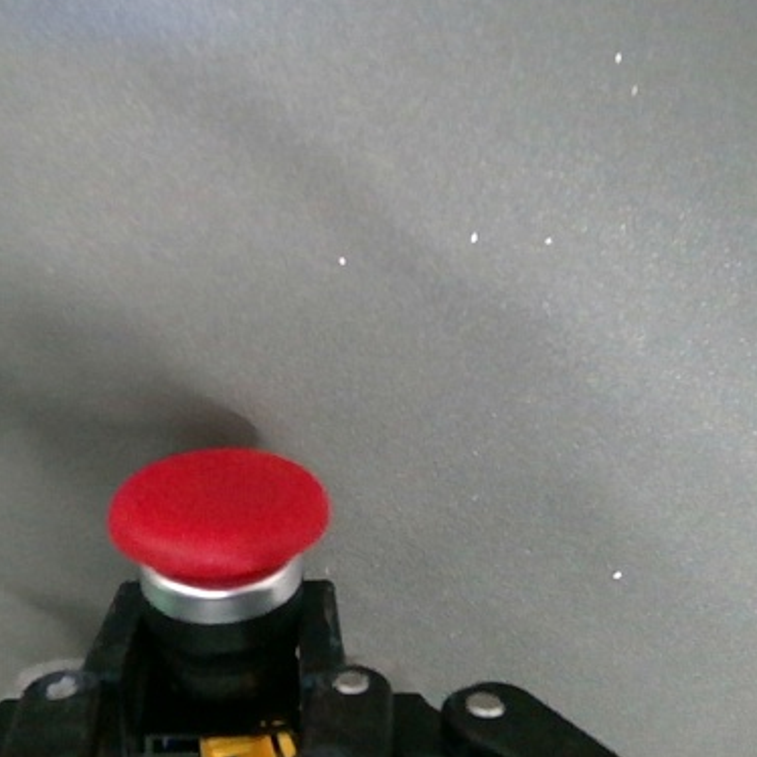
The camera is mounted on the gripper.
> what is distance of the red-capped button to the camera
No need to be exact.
13 cm
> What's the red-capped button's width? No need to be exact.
4 cm
